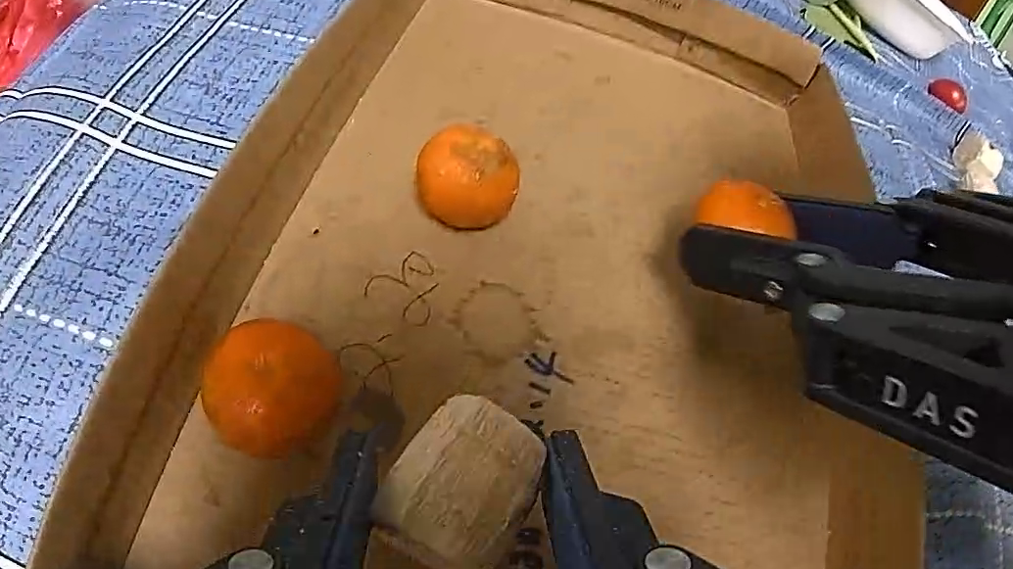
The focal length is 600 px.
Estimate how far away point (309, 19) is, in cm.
24.6
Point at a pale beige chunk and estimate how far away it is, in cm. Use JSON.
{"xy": [463, 489], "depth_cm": 10.6}
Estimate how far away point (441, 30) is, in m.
0.25
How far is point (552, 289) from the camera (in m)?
0.18
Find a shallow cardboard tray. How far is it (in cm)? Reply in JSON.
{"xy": [316, 102], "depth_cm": 18.9}
